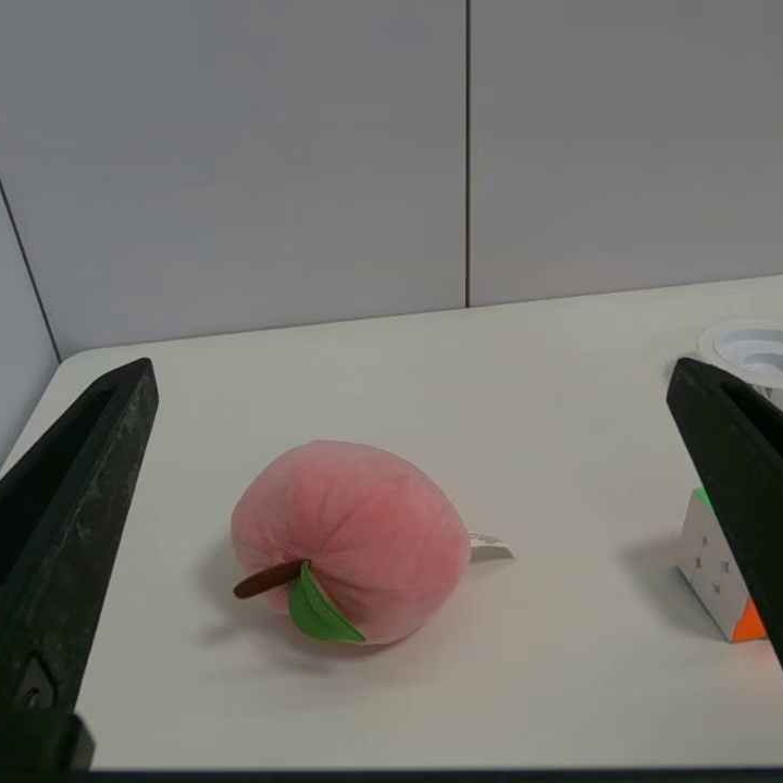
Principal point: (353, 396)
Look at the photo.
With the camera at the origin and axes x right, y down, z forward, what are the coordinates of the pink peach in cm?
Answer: (-0.2, 6.6, 32.4)
